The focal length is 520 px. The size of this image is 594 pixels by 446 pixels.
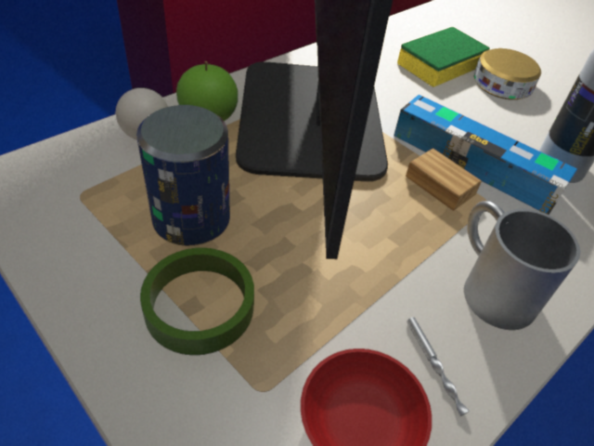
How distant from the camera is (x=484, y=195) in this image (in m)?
0.574

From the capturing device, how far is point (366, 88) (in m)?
0.263

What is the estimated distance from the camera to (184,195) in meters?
0.440

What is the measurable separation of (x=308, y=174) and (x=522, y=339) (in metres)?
0.264

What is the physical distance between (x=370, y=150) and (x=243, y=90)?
19.2 cm

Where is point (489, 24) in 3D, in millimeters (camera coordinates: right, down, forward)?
(322, -331, 867)

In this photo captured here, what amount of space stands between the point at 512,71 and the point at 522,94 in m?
0.035

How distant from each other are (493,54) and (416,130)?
0.718ft

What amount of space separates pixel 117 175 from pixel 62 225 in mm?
80

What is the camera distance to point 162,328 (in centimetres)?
40.4

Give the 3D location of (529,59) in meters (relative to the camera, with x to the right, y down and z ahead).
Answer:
(0.324, -0.227, 0.723)

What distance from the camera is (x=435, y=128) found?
59.0 cm

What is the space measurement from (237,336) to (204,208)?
11.4cm

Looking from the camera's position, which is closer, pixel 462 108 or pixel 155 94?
pixel 155 94

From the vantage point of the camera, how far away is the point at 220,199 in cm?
46.6

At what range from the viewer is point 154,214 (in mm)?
473

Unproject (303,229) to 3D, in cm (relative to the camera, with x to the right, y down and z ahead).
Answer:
(0.7, 0.6, 51.8)

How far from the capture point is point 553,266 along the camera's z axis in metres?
0.449

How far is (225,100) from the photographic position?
1.908 ft
